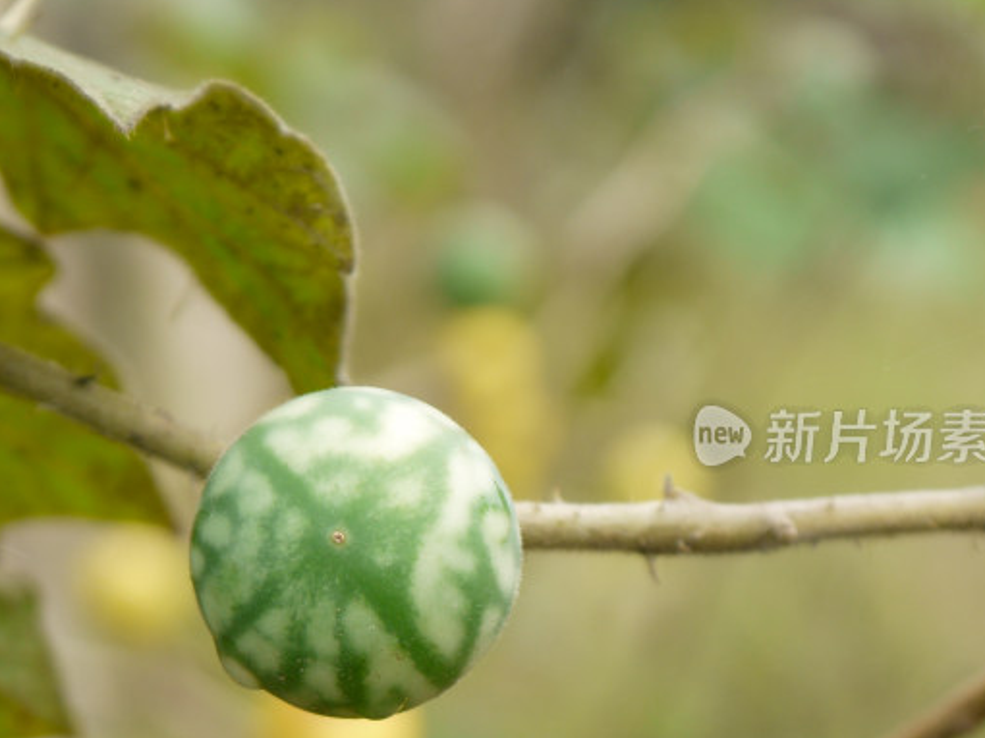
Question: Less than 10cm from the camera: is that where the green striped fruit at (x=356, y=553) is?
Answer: Nope

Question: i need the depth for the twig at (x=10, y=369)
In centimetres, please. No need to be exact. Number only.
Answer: 20

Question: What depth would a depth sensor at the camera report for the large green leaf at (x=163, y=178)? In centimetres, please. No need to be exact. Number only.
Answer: 21

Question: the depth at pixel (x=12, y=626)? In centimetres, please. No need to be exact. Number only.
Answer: 25

